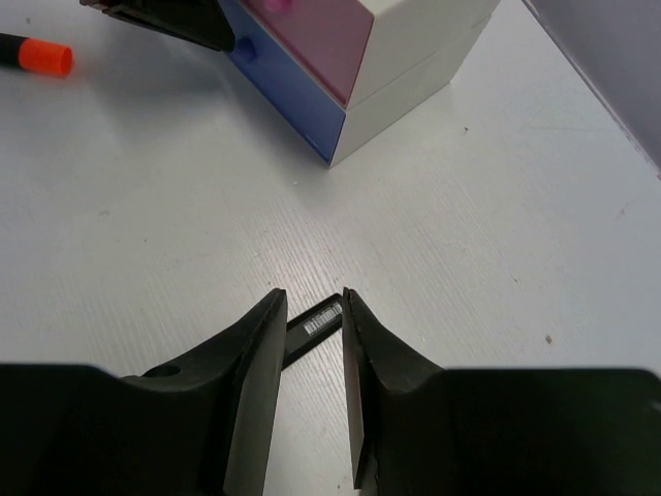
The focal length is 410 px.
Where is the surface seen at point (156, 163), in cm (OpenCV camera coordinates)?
(-14.4, -7.5, 33.2)

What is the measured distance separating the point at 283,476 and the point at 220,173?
23.7 cm

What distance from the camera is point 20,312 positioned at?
11.08 inches

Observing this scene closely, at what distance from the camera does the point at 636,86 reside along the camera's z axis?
430 millimetres

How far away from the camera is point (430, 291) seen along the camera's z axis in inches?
13.22

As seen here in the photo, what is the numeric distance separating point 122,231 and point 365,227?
0.634 ft

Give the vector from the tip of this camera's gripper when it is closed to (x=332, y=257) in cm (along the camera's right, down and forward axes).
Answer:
(0.7, -1.4, 18.2)

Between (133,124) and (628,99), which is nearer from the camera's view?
(133,124)

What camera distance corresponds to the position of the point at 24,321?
280 millimetres

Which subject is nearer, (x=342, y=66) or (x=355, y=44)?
(x=355, y=44)

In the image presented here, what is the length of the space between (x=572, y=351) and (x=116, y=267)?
1.232 feet

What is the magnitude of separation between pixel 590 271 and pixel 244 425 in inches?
15.13

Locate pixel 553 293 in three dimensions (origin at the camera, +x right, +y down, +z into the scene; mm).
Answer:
(196, 35, 354)

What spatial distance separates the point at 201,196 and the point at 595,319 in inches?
13.97

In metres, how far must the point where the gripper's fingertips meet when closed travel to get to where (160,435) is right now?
0.101

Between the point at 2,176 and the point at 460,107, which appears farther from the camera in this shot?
the point at 460,107

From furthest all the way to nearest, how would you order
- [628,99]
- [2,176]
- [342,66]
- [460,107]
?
[628,99]
[460,107]
[2,176]
[342,66]

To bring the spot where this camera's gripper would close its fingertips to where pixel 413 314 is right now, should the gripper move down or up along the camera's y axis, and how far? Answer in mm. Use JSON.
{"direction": "down", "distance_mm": 32}

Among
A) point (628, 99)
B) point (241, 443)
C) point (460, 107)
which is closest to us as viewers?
point (241, 443)

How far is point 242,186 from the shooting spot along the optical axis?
33.8 cm

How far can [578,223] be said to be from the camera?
381 millimetres

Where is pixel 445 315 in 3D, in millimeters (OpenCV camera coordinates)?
(94, 50, 332)

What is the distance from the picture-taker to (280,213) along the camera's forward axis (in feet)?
1.103

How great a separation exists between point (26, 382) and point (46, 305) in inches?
12.19

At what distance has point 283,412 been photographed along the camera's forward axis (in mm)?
289

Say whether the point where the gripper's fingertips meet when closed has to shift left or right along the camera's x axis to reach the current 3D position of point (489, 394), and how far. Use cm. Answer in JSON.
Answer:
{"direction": "right", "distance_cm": 1.9}

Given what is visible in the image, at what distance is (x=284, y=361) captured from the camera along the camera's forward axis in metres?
0.287
